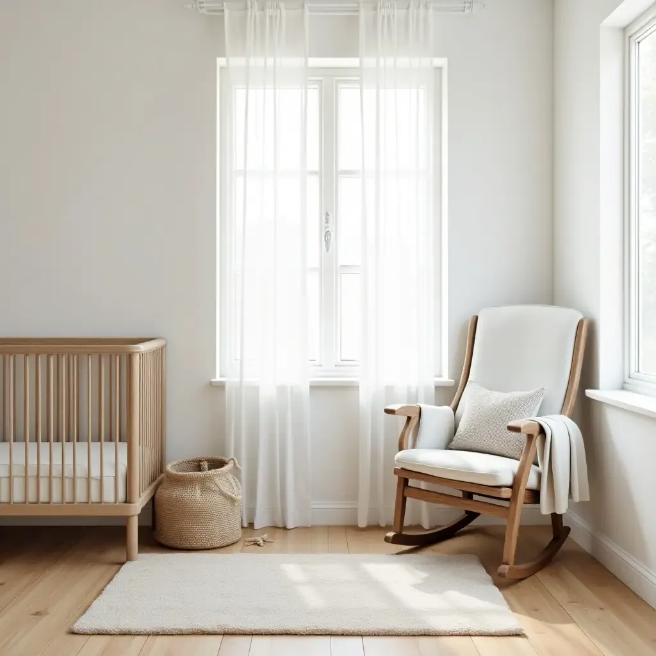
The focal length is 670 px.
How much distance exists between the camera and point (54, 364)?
3160 millimetres

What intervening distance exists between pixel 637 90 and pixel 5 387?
294 cm

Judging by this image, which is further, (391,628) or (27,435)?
(27,435)

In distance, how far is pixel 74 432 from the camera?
8.24 feet

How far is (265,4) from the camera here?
3127 mm

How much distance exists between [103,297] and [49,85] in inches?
40.5

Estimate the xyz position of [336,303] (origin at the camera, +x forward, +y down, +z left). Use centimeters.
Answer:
(334, -12, -4)

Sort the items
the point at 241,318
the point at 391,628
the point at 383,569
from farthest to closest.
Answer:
the point at 241,318 > the point at 383,569 > the point at 391,628

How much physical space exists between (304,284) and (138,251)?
81 centimetres

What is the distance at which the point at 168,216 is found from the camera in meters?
3.20

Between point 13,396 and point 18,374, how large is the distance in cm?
38

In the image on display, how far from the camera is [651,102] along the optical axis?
2.58m

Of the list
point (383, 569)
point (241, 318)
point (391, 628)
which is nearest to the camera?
point (391, 628)

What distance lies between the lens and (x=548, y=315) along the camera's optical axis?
295cm

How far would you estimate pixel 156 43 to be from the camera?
3.18 meters

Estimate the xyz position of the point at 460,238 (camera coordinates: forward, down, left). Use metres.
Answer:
(3.24, -0.43, -0.64)

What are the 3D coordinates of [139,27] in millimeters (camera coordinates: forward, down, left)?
(3172, -1419, 889)

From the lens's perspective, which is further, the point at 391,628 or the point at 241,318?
the point at 241,318

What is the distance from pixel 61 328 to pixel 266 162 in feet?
4.11

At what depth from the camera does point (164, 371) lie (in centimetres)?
318

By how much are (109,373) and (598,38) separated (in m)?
2.60

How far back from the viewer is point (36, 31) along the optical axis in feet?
10.4

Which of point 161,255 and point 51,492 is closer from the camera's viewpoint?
point 51,492
